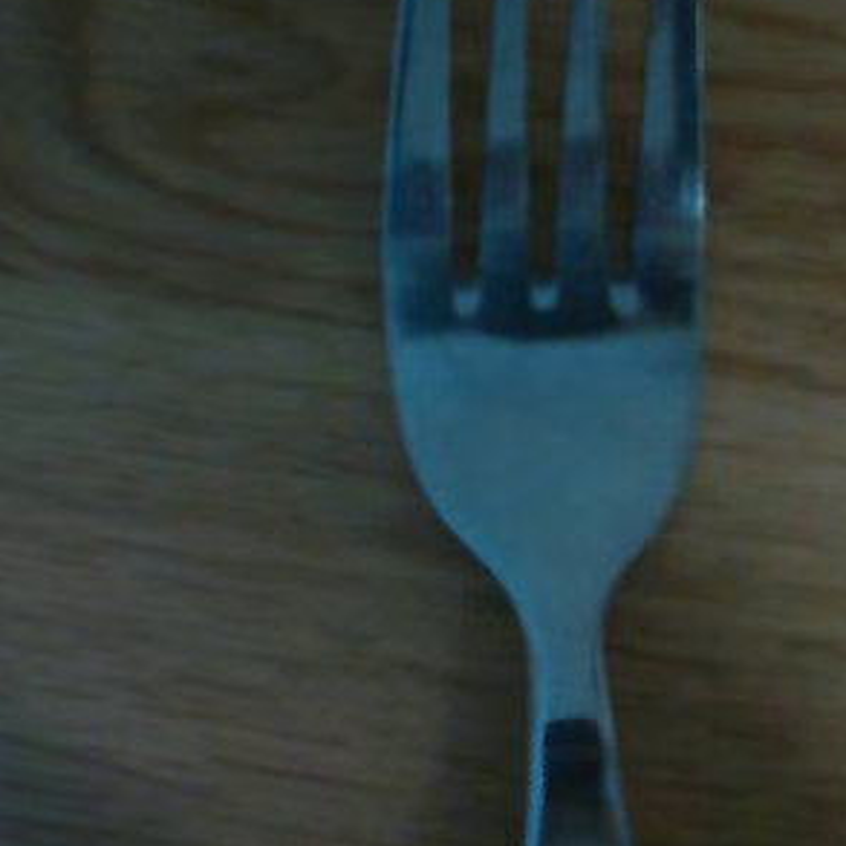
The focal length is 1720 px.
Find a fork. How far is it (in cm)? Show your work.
Location: (547, 382)
Endpoints: (394, 392), (697, 392)
Span in pixels = 697 - 394 = 303 px
Actual span ≈ 2.4 cm
Distance = focal length * actual span / span in pixels = 1720 * 2.4 / 303 = 13.6 cm
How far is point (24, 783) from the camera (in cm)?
13.6
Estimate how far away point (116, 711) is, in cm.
13.6
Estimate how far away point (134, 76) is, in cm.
14.3
